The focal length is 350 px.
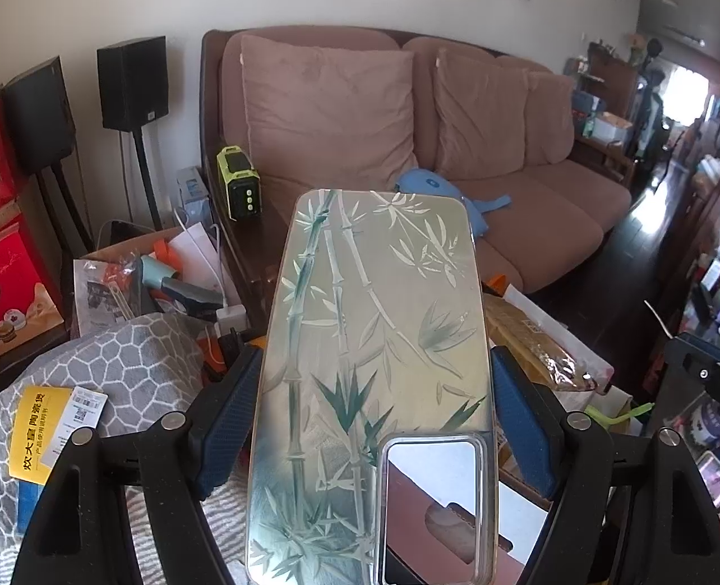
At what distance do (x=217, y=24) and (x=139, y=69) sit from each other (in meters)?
0.326

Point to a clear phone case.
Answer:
[373,387]

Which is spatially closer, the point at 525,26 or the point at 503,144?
the point at 503,144

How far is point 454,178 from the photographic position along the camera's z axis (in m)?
1.150

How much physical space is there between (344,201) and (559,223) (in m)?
1.126

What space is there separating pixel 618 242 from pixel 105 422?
8.403 ft

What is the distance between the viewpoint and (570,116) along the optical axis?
142.9 centimetres

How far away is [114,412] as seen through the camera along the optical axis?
0.276m

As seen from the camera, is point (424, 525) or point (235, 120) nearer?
point (424, 525)

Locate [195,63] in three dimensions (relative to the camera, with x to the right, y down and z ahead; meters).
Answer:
(-0.495, -0.655, 0.766)

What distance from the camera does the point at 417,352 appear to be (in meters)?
0.108

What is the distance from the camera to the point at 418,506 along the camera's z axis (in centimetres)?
21.9

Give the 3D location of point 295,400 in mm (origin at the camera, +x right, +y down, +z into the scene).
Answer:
(-20, 33, 102)

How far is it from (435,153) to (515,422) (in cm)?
118.0

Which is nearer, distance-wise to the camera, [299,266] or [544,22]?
[299,266]

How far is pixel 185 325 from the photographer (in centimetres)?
44.4

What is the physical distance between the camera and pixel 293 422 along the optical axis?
0.099 m

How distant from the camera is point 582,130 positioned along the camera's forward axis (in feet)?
5.481
